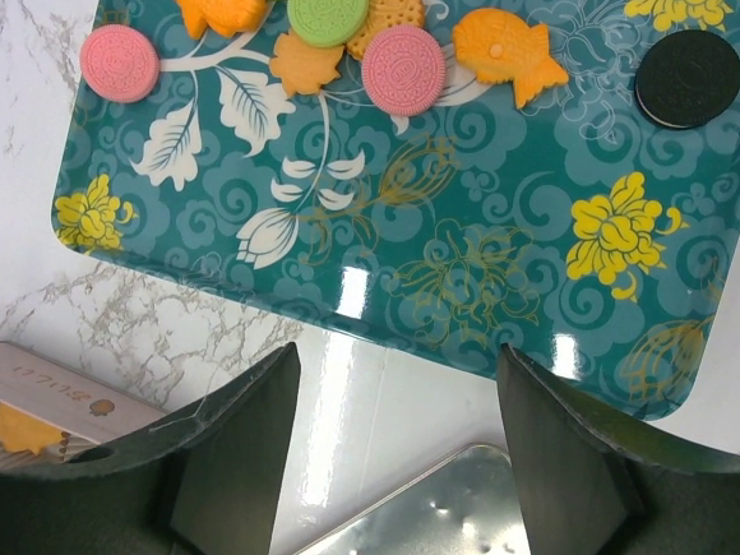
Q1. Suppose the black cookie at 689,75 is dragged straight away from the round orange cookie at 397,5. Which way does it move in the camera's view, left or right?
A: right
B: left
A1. A

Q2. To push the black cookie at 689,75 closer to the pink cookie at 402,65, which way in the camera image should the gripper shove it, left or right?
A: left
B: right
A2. A

